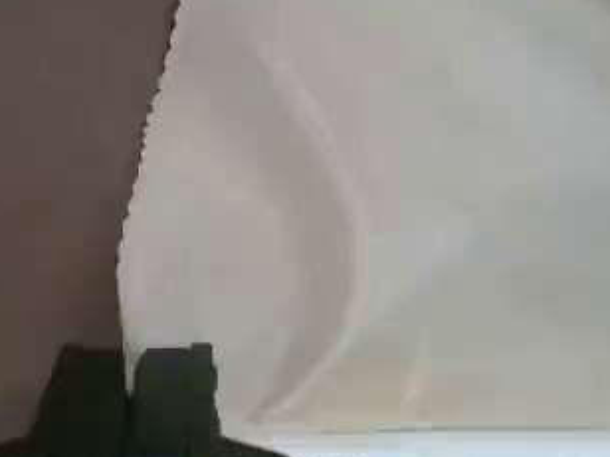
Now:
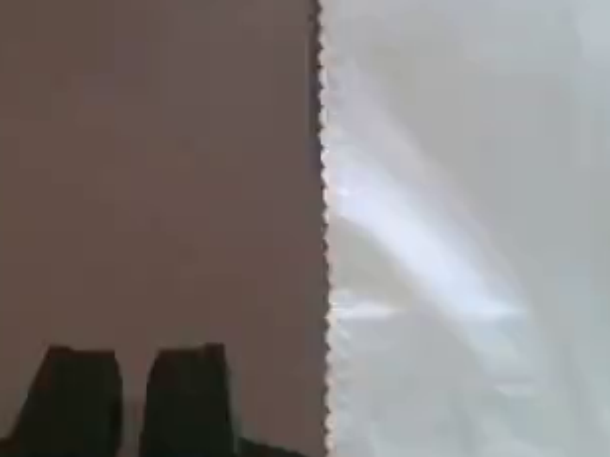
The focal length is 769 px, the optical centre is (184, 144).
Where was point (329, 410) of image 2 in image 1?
out of view
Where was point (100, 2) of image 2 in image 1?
out of view
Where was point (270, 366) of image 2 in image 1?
out of view
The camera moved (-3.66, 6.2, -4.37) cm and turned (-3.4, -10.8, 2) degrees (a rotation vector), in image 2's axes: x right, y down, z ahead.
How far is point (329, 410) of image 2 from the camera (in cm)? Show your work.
Same point in image 1: out of view, so can't triangulate
Depth by eye ≈ 24.1 cm
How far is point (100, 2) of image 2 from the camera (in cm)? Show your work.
Same point in image 1: out of view, so can't triangulate
Depth by eye ≈ 25.6 cm
